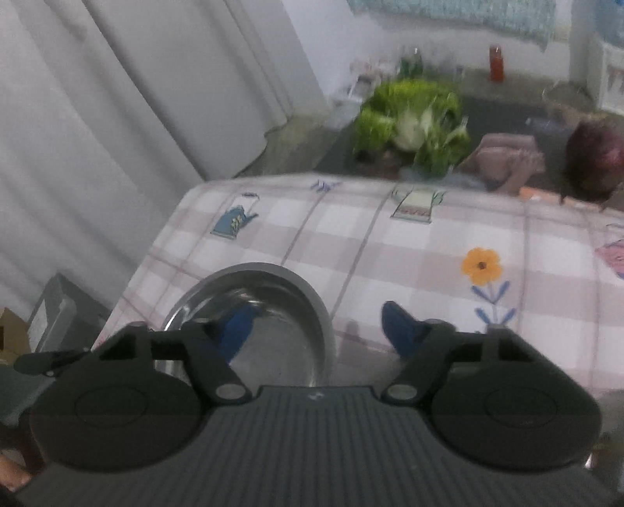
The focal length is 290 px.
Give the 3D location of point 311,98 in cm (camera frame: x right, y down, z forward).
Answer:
(-3.1, -76.3, 147.7)

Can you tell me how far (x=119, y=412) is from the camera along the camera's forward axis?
1.59 inches

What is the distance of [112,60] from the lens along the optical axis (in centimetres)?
72.3

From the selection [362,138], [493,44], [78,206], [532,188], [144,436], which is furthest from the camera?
[493,44]

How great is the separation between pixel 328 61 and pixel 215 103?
665mm

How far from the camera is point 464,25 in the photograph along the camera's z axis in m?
1.135

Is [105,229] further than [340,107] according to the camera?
No

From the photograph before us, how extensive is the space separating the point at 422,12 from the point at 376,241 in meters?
1.651

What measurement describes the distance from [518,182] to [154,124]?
1197 millimetres

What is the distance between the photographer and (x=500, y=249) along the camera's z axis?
8.36 inches

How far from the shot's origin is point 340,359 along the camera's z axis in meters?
0.209

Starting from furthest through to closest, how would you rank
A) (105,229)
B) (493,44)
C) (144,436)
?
1. (493,44)
2. (105,229)
3. (144,436)

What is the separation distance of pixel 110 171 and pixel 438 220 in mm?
1160

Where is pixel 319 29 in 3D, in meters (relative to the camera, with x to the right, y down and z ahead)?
(0.016, -1.118, 1.270)

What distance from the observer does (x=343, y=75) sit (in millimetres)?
1524

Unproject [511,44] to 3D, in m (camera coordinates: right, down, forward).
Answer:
(1.073, -1.063, 1.056)

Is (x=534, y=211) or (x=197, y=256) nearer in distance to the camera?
(x=534, y=211)

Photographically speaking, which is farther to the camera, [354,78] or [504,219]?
[354,78]

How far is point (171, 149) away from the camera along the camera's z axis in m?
1.074

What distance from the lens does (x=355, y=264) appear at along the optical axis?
0.258 m

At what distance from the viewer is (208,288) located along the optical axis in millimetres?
195

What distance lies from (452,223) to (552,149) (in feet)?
0.846

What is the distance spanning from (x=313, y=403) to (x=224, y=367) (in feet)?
0.084
